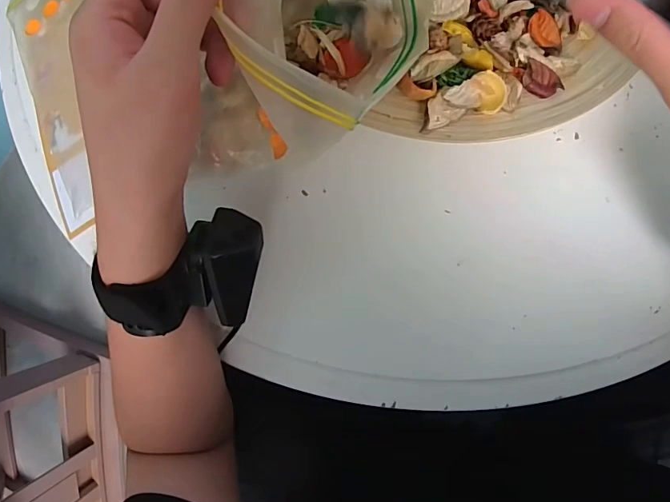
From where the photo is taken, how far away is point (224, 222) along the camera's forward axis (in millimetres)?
248

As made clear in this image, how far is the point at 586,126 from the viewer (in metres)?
0.287

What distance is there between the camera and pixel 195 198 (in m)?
0.314

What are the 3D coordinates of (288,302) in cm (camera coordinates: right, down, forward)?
(-3.1, 3.3, 31.7)

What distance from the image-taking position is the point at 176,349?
28.5 centimetres

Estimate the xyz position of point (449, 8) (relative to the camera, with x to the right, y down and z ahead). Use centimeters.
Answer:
(6.0, -13.9, 25.2)

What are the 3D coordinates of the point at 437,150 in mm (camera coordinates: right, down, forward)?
(63, -63, 298)

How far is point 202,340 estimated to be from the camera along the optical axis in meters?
0.297

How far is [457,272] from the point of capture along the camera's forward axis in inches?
11.95

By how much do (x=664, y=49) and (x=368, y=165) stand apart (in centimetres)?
19.4

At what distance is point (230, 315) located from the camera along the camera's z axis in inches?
10.91

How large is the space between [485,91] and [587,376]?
0.207 m

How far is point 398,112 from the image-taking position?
10.36 inches

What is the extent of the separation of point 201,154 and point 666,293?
319mm

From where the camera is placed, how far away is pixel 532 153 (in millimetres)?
294
